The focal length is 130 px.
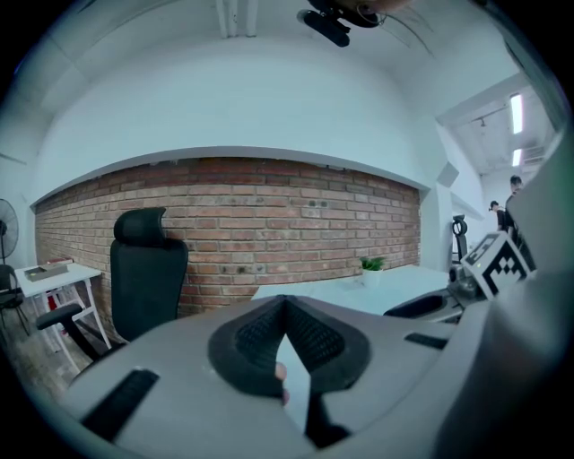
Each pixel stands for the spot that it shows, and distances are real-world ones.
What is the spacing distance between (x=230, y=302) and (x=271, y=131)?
0.880m

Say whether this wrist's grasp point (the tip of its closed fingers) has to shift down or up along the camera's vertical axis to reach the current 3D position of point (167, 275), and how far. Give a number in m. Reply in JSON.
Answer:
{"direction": "down", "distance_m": 0.135}

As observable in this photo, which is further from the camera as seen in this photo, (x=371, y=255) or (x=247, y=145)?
(x=371, y=255)

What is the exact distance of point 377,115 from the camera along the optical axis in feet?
2.244

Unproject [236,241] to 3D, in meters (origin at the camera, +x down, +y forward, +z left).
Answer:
(0.064, 0.653, 0.254)

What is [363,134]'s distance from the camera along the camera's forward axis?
65.1 cm

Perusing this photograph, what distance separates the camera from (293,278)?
27.90 inches

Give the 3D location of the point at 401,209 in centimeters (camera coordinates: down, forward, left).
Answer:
(-15.6, 89.0, -91.4)

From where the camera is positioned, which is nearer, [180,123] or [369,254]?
[180,123]

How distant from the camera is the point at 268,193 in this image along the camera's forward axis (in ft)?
2.258

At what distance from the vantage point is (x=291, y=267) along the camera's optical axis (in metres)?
0.707

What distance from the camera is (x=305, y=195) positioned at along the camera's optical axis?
72.9 centimetres

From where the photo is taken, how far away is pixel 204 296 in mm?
610

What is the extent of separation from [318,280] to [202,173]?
0.869 m

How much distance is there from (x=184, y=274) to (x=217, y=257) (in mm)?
201

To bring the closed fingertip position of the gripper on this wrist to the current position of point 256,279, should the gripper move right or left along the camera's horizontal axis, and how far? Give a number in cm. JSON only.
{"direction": "left", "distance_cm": 16.4}

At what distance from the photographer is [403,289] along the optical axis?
525 millimetres

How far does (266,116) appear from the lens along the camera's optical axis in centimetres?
54.2

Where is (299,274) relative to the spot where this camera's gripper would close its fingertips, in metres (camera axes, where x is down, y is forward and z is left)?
(0.198, 0.605, -0.058)

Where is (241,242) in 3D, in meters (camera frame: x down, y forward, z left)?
(0.069, 0.658, 0.227)

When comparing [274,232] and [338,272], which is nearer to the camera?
[274,232]

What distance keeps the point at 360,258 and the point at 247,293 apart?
70.7cm

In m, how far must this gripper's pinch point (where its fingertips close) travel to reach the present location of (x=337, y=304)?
0.491

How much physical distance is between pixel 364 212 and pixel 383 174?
29.2 cm

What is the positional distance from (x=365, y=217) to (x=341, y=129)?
21.77 inches
